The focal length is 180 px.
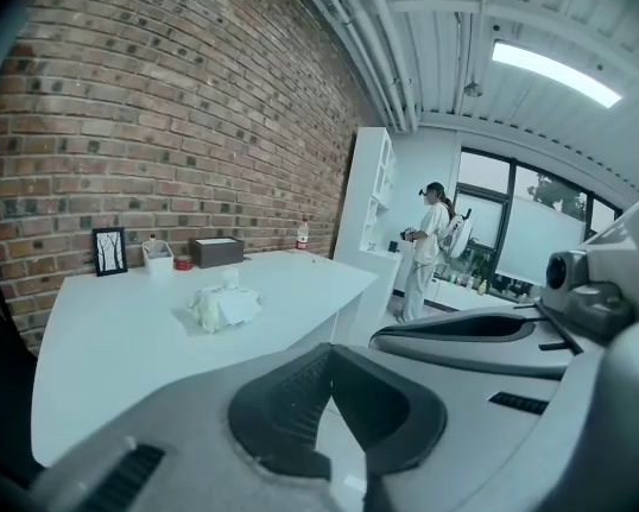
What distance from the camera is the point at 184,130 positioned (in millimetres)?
498

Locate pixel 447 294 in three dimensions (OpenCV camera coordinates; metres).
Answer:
(1.866, 0.562, 2.245)

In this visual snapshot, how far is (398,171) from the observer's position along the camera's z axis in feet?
7.604

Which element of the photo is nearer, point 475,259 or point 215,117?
point 215,117

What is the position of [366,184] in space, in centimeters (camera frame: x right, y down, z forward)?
(40.7, -62.7, 147.7)

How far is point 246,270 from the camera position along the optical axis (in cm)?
70.7

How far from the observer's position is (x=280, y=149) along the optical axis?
2.999ft

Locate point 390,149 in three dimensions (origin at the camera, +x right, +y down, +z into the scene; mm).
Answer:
(713, -1101, 1597)

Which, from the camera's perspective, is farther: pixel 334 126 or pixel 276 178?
pixel 334 126

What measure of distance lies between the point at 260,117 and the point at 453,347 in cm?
104.9

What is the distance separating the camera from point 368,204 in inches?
58.86

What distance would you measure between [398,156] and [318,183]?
180.4 centimetres

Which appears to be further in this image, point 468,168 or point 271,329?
point 468,168

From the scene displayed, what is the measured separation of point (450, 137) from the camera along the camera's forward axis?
195.1cm

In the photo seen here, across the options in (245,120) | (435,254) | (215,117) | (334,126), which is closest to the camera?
(215,117)

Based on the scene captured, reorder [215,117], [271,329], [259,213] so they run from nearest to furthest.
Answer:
1. [271,329]
2. [215,117]
3. [259,213]

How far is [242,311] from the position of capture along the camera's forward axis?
366mm

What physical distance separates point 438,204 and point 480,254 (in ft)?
4.774

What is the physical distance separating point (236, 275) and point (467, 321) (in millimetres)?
450

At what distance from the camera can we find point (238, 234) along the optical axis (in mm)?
863

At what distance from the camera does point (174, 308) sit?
36.7 cm

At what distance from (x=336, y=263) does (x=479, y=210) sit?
8.445 feet

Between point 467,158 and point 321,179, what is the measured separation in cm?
249.0
